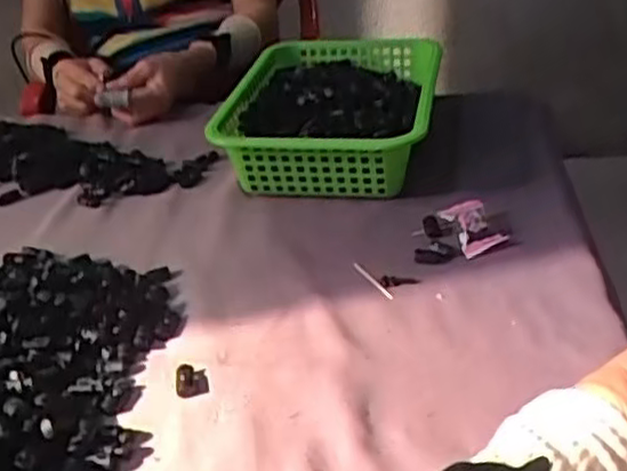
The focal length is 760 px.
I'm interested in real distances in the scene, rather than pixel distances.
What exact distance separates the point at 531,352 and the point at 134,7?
2.689ft

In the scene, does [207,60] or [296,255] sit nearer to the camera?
[296,255]

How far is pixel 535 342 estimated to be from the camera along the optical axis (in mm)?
565

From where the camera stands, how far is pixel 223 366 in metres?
0.571

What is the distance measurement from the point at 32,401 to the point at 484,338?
329 millimetres

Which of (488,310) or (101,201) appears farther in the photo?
(101,201)

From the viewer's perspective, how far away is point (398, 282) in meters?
0.641

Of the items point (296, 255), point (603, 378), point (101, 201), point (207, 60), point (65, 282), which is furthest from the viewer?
point (207, 60)

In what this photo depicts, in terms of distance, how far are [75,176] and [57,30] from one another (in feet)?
1.497

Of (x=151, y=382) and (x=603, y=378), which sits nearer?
(x=603, y=378)

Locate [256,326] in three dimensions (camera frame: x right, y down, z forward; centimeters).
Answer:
(-4.6, 7.3, 61.0)

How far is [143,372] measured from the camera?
573mm

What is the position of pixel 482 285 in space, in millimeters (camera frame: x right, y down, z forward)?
(142, 42, 630)

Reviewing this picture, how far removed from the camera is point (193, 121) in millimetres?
1013

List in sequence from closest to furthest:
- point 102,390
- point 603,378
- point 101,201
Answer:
point 603,378 < point 102,390 < point 101,201

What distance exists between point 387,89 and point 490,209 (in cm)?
21.2

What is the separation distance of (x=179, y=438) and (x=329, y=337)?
0.450 ft

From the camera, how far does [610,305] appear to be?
23.09 inches

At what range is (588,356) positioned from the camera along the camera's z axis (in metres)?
0.546

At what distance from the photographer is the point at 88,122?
1.011 m

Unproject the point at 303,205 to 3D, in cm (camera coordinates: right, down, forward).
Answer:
(-1.0, -3.1, 77.5)

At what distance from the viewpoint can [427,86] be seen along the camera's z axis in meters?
0.820

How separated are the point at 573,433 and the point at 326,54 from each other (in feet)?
2.437
